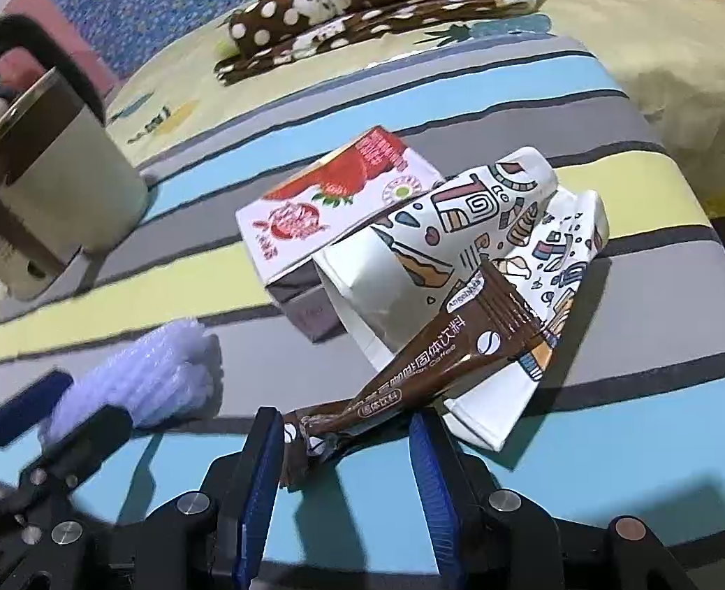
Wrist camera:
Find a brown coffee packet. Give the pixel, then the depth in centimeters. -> [423, 368], 11.7 centimeters
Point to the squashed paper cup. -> [491, 241]
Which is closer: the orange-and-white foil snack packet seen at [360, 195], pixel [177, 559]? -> There isn't an orange-and-white foil snack packet in this view.
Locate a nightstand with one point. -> The camera can't see the nightstand from here.
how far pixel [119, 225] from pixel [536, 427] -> 30.7 centimeters.
